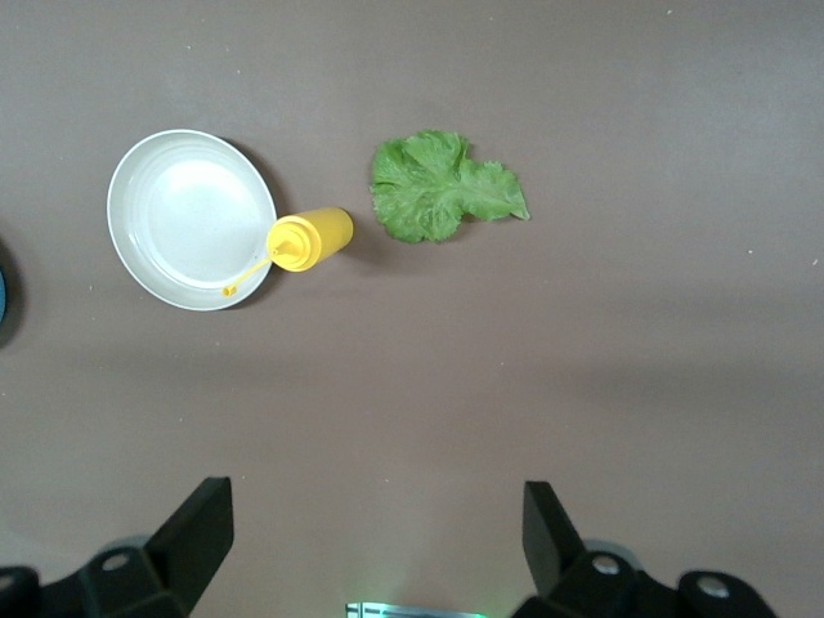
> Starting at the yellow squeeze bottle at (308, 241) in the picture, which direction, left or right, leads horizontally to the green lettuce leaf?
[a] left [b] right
b
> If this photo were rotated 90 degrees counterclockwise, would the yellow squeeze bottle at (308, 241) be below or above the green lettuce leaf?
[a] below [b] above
a
